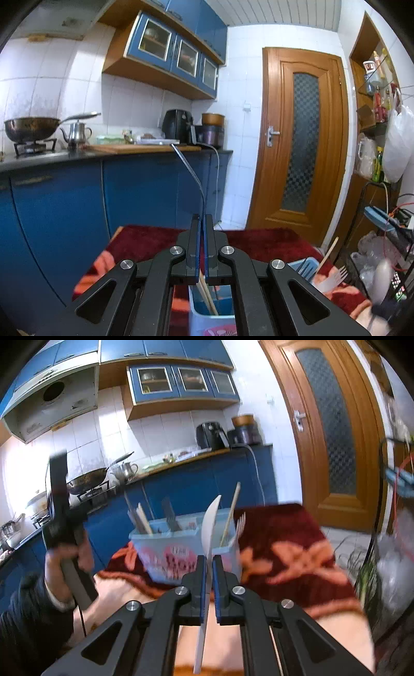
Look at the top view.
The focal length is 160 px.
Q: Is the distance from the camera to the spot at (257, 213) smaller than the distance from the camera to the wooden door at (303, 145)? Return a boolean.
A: False
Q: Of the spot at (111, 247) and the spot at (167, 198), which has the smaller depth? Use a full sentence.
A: Looking at the spot at (111, 247) and the spot at (167, 198), what sits nearer the lens is the spot at (111, 247).
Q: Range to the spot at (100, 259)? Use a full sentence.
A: Relative to the camera, the spot at (100, 259) sits at a depth of 25.6 cm.
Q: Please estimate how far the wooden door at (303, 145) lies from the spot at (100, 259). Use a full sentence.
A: The Euclidean distance from the wooden door at (303, 145) to the spot at (100, 259) measures 148.1 cm.
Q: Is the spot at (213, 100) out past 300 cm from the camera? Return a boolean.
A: False
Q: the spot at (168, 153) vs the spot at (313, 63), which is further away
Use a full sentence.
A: In terms of distance to the camera, between the spot at (168, 153) and the spot at (313, 63) the larger belongs to the spot at (313, 63).
